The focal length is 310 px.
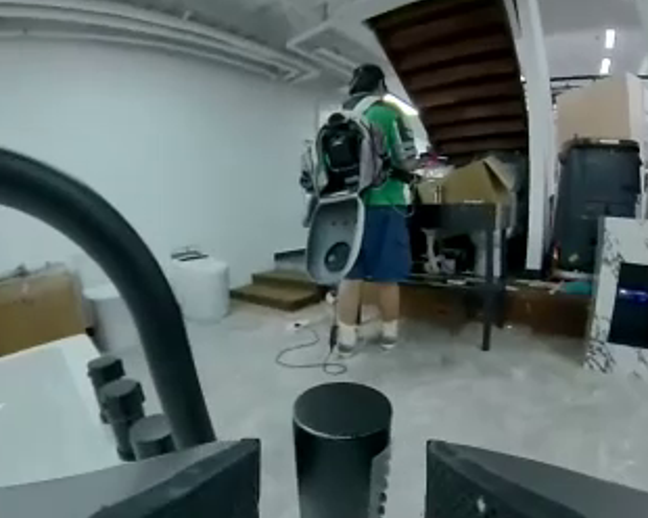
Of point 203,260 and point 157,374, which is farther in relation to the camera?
point 203,260

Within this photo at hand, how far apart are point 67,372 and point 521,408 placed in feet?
5.173

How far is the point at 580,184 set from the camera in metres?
1.768

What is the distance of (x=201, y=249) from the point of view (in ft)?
10.259

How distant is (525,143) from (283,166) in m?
2.972

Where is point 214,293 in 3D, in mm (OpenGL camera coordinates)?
(-940, -285, -2608)

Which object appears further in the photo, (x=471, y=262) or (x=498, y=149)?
(x=498, y=149)

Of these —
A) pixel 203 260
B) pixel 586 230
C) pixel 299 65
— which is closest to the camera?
pixel 586 230

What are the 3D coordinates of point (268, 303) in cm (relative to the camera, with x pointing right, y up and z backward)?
(-52.6, -42.2, -293.6)

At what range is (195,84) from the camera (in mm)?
2926

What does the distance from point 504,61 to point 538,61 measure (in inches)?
28.11

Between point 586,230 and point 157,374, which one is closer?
point 157,374

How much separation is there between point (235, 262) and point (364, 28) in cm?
276.6

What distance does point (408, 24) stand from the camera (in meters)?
2.707

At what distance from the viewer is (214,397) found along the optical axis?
1436 millimetres

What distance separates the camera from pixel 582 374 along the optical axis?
1287 mm

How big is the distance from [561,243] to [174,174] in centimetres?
331.0

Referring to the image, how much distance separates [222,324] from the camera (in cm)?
251.8

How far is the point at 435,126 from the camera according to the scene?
12.533 feet

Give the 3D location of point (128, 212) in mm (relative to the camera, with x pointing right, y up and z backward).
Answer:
(-1719, 443, -2551)

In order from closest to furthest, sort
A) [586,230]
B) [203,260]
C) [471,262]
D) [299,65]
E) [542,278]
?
[586,230] → [542,278] → [471,262] → [203,260] → [299,65]

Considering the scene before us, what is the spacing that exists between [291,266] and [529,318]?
268.7cm

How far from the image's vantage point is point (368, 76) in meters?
1.630
